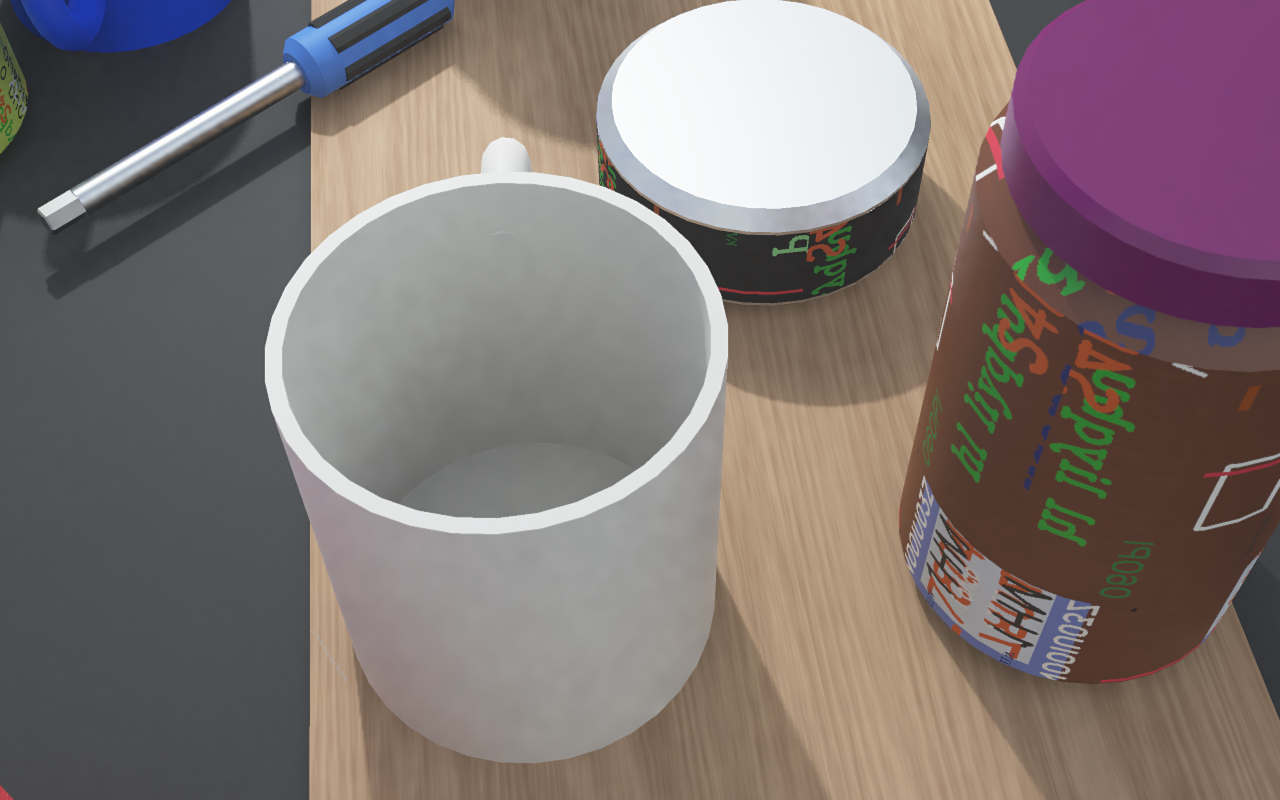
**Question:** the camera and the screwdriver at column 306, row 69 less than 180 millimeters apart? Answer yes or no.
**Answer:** no

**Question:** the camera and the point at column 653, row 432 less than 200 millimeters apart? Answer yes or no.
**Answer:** no

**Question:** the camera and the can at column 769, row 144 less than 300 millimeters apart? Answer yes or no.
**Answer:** no

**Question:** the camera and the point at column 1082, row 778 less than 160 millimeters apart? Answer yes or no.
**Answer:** no

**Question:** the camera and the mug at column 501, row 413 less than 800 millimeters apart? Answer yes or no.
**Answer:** yes

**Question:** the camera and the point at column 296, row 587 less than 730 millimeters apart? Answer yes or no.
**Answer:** yes

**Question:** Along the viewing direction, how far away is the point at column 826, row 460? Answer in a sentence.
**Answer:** From where the picture was taken, the point at column 826, row 460 is about 366 millimeters away.

